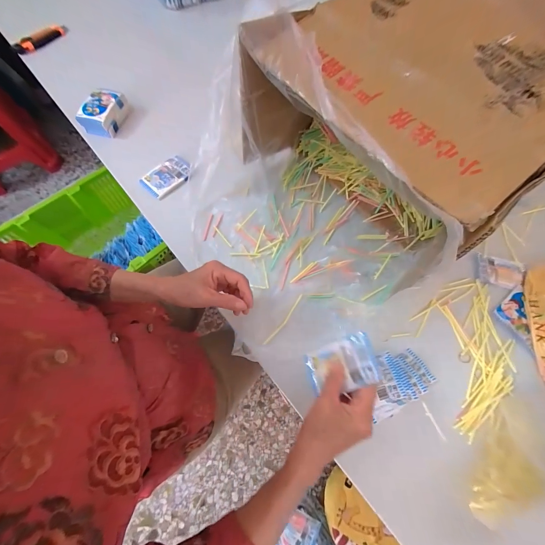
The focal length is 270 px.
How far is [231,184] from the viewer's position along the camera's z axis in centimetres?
56.5

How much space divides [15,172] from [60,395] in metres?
1.57

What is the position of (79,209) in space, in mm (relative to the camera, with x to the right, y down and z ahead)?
(-601, -197, 831)

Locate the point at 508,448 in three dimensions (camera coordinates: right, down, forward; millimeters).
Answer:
(360, 268, 405)

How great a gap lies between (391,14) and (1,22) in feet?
4.71

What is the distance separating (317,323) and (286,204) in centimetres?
26.2

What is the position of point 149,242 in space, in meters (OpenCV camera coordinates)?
(-0.372, -0.090, 0.806)

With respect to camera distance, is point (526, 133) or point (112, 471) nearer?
point (112, 471)

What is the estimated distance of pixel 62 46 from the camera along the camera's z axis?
0.91 metres

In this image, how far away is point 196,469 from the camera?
37.63 inches

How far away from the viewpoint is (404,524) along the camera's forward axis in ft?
1.58

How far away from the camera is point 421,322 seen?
1.620 ft

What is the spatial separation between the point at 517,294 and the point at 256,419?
35.31 inches

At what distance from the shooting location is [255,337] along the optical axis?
1.503 ft

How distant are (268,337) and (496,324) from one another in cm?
42.7

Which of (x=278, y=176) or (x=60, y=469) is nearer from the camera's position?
(x=60, y=469)

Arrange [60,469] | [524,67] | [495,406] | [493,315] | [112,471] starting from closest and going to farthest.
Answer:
1. [60,469]
2. [112,471]
3. [524,67]
4. [495,406]
5. [493,315]

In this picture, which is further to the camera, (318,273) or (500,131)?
(318,273)

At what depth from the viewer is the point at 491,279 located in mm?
534

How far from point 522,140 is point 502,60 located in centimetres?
13.0

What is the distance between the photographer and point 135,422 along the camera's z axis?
0.914ft

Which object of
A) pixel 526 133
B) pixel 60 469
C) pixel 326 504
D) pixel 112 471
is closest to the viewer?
pixel 60 469

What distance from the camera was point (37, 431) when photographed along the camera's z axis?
203 mm
